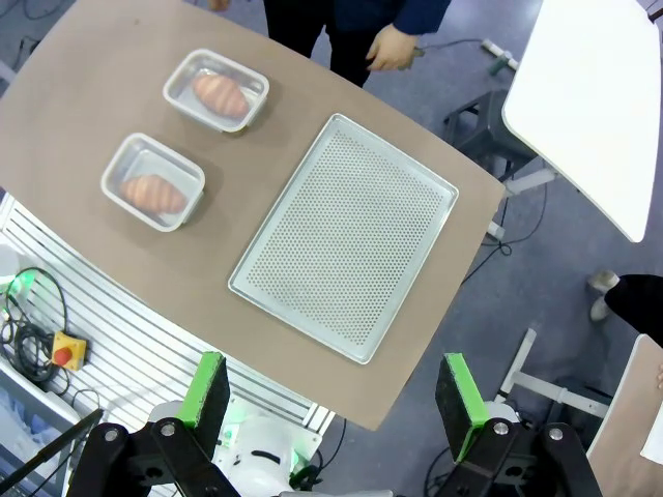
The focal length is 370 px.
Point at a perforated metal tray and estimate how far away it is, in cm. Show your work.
Pixel: (333, 261)
Edge pixels: (295, 326), (400, 151)
Size in pixels = sqrt((400 - 295)^2 + (326 - 151)^2) = 204 px
Real size ≈ 40.6 cm
Depth = focal length * real size / size in pixels = 370 * 40.6 / 204 = 73.6 cm
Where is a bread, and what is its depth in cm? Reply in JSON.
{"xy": [220, 93], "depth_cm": 70.0}
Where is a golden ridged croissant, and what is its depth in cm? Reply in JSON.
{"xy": [150, 194], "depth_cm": 63.2}
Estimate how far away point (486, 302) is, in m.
1.722
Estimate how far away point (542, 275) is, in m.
1.776
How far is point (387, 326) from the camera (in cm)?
70.5
